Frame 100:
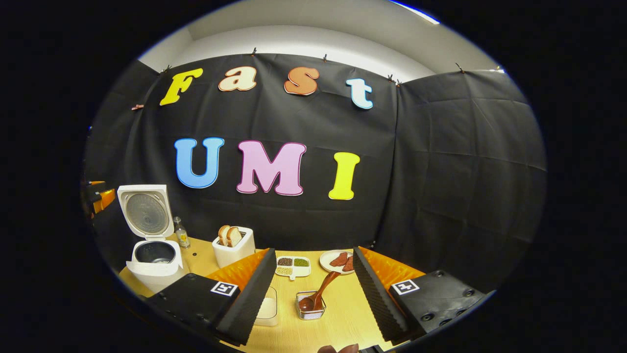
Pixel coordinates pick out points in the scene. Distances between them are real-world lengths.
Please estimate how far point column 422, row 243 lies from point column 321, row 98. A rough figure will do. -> 1.10 metres
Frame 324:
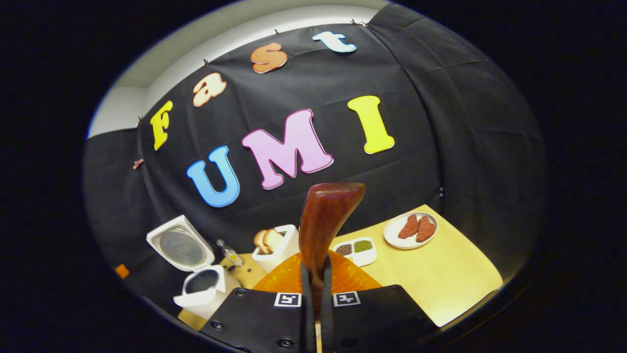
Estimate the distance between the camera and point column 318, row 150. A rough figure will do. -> 0.67 metres
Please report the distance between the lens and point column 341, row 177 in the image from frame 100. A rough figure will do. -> 0.87 metres
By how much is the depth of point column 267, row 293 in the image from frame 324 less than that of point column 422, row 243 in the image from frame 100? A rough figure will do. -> 0.59 metres
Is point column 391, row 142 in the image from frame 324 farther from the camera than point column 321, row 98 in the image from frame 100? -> no
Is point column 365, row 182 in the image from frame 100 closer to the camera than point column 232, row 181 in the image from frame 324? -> no
